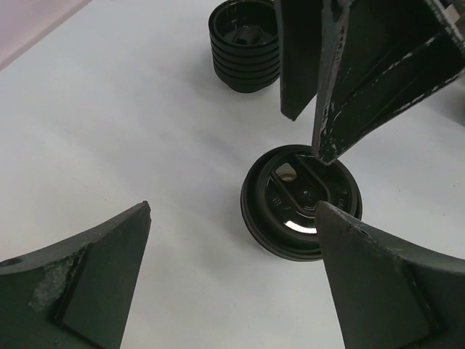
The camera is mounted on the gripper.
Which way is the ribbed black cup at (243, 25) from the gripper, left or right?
Right
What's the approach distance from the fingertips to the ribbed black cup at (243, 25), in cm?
27.1 centimeters
